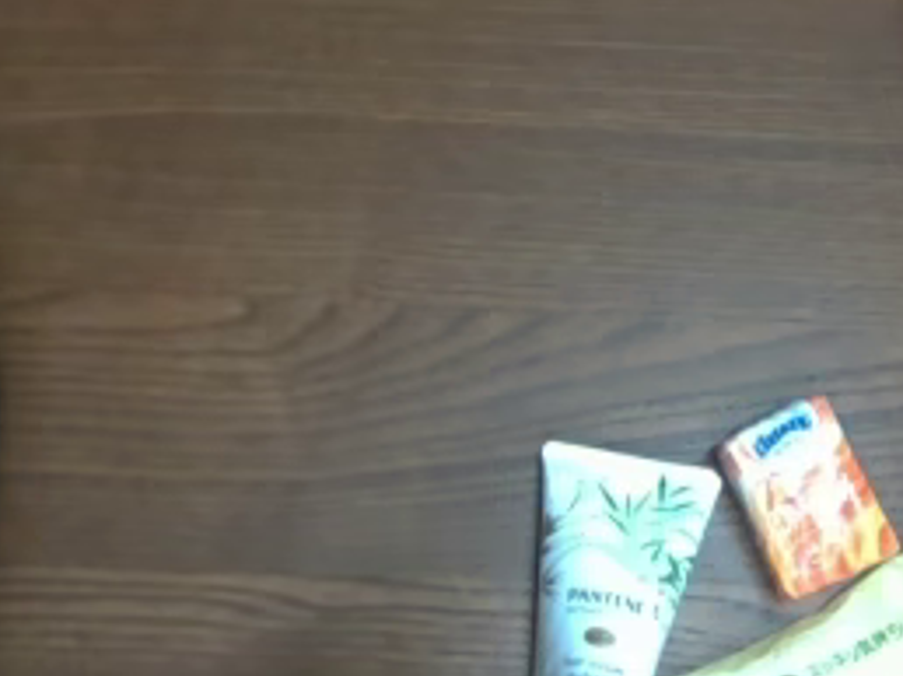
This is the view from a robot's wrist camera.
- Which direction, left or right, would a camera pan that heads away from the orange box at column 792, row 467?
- left
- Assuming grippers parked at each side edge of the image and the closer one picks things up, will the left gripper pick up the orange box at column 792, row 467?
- no
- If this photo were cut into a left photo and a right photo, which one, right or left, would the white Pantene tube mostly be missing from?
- left
